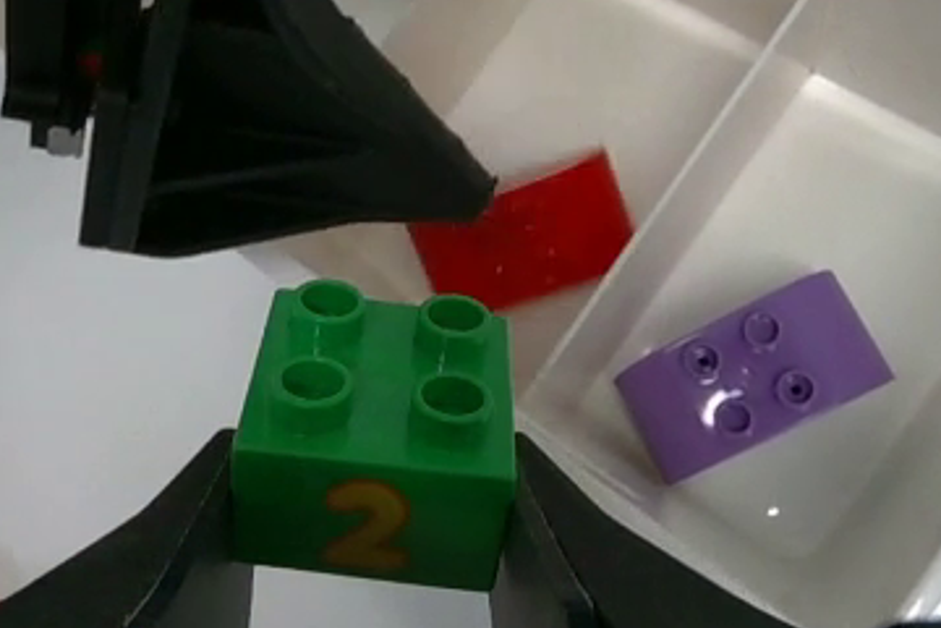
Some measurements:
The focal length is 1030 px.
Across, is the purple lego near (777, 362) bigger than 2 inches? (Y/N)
N.
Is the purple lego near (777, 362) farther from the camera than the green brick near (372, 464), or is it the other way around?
The purple lego.
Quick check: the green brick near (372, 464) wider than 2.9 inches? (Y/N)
N.
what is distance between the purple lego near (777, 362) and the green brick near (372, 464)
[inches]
7 inches.
